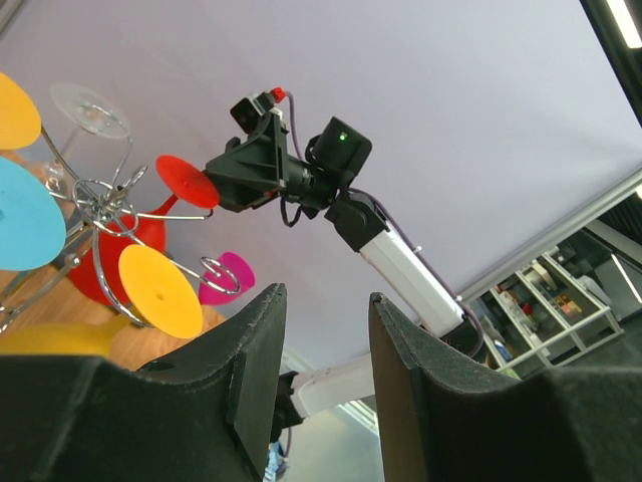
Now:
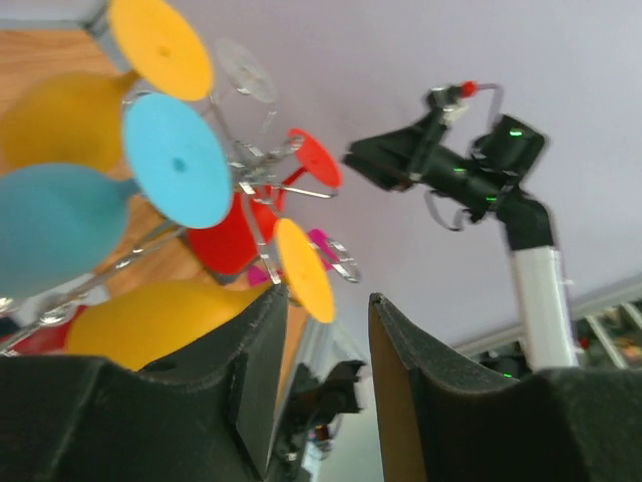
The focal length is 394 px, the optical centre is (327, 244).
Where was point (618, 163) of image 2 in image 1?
[491, 139]
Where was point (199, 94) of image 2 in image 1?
[28, 141]
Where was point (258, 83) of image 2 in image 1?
[107, 120]
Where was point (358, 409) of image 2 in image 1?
[301, 420]
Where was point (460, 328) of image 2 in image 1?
hidden
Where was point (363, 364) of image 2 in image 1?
[298, 374]
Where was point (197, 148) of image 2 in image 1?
[15, 193]
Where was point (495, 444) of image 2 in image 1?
on the gripper
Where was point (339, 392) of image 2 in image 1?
[278, 407]
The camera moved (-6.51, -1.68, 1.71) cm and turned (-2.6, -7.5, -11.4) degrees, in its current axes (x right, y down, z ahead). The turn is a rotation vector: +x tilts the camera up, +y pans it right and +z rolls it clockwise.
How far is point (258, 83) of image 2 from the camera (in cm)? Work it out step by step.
In image 1: (107, 120)
Lens distortion: small
Without the rotation = (107, 120) rotated by (2.6, 7.5, 11.4) degrees = (196, 73)
Disparity in x = 196 − 258 = -62 px
Pixels from centre = 196 − 327 = -131 px
Depth = (focal length × move right − pixels from centre × move ahead) ÷ disparity = (394 × (-6.51) − (-131) × 1.71) ÷ (-62) = (-2564.94 − (-224.01)) ÷ (-62) = -2340.93 ÷ (-62) = 37.8 cm
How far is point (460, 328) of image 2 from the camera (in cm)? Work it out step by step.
In image 1: hidden, so can't triangulate
Depth by eye ≈ 95.1 cm
